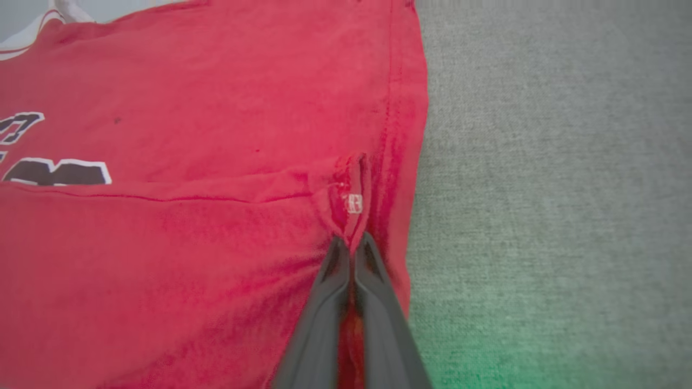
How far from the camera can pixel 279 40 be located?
17.5 centimetres

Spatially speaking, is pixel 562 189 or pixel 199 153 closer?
pixel 562 189

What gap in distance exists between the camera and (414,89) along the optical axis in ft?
0.456

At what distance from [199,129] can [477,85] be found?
0.509 feet

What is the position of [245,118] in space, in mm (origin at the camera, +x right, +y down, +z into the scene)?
(-57, -44, 154)

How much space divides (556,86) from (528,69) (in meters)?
0.016

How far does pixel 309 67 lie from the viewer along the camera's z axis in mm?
161

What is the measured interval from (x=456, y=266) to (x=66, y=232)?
7.67 inches

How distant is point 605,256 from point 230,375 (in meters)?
0.145

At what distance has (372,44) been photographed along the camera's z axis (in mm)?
160

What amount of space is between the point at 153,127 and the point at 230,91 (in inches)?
2.04

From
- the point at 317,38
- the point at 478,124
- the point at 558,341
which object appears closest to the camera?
the point at 558,341

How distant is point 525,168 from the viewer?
11.2 centimetres

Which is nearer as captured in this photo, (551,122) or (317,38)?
(551,122)

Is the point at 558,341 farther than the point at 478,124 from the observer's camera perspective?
No

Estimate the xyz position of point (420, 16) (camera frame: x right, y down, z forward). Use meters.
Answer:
(0.046, -0.107, 0.159)

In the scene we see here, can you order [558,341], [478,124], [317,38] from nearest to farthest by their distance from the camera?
[558,341] → [478,124] → [317,38]

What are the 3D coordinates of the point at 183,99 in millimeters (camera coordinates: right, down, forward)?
(-104, -61, 170)

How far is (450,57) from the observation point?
14.2 cm

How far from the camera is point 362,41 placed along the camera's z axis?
16.3 cm

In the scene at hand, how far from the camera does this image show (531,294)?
9.5 cm

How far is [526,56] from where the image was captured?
13.3 centimetres

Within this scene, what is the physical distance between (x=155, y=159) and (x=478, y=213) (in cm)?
16.9
